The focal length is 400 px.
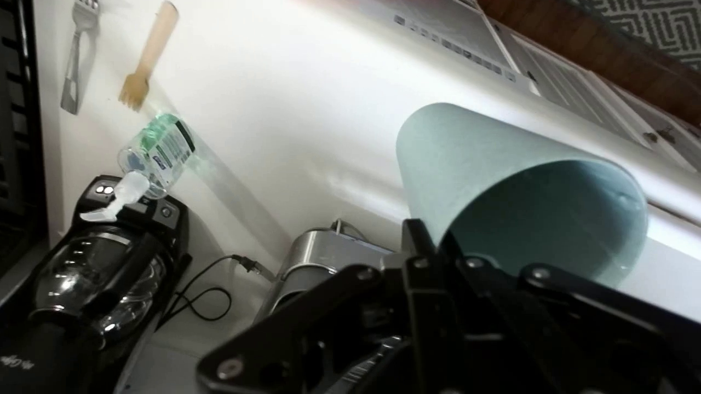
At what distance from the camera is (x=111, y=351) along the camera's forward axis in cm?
54.5

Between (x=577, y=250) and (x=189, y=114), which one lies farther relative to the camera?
(x=189, y=114)

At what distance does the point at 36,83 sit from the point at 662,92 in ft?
5.691

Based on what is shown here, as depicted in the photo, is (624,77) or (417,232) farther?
(624,77)

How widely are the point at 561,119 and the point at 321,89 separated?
1.007 ft

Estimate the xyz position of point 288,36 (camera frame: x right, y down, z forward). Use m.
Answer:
(-0.075, -0.188, 0.465)

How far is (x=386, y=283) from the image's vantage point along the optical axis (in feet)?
0.409

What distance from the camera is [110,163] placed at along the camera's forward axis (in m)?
0.602

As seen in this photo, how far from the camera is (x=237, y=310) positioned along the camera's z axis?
80.4 centimetres

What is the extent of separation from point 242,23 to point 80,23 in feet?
0.633

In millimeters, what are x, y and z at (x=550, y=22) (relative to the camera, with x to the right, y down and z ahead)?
(630, -564, 1282)

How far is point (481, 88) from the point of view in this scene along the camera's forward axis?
0.488 metres

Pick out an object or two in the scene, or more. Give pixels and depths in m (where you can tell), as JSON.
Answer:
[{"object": "coffee maker", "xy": [104, 274], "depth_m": 0.528}, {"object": "clear pump bottle", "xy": [162, 152]}]

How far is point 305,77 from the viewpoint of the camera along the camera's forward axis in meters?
0.493

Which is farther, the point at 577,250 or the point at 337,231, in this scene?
the point at 337,231

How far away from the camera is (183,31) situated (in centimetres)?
47.1

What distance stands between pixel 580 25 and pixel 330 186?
3.781ft

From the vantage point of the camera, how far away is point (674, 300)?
64.1 centimetres
